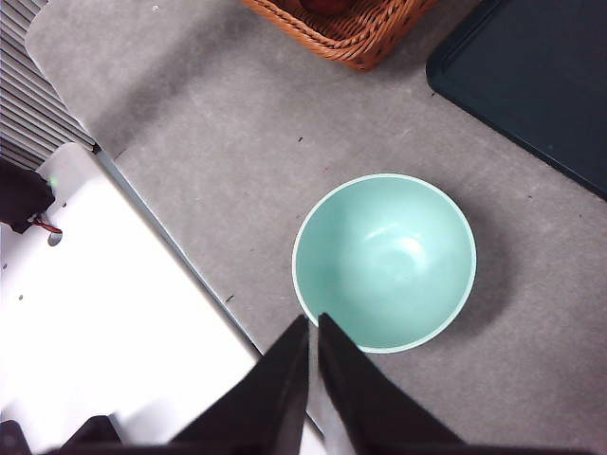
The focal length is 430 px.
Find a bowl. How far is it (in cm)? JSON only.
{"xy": [384, 261], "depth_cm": 33.2}
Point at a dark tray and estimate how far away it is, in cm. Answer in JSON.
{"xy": [531, 77], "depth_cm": 33.9}
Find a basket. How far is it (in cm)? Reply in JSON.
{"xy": [351, 23], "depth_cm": 41.2}
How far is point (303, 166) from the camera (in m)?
0.39
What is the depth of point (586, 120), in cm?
31.4
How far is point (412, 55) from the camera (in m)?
0.39
